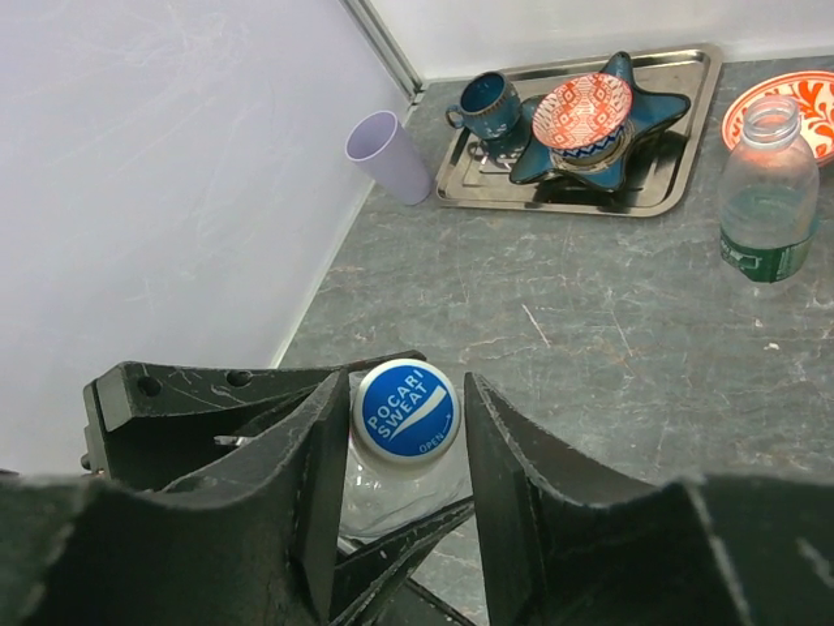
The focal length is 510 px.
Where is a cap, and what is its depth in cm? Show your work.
Position in the image: (407, 407)
Edges: (352, 412), (460, 412)
Apparent size = 460 − 352 = 108 px
Actual size ≈ 2.9 cm
Depth = focal length × actual size ÷ apparent size = 510 × 2.9 ÷ 108 = 13.7 cm
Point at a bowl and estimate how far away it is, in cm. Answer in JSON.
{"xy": [577, 120], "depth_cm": 65.6}
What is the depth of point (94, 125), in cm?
59.8
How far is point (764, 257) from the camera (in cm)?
41.1
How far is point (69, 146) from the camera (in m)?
0.583
